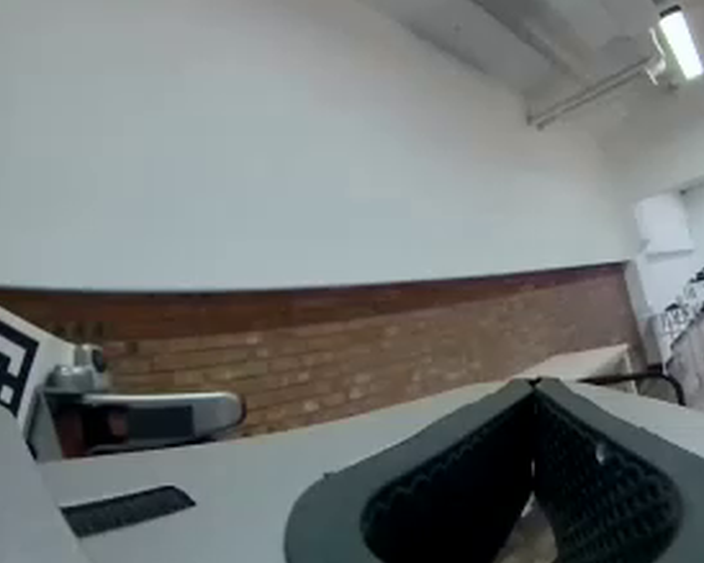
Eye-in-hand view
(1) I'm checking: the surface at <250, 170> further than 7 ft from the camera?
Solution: no
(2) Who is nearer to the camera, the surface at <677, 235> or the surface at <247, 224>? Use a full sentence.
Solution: Of the surface at <677, 235> and the surface at <247, 224>, the one in front from the camera's view is the surface at <247, 224>.
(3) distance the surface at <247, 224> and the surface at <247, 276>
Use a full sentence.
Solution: In the real scene, the surface at <247, 224> and the surface at <247, 276> are separated by 0.6 ft, point to point.
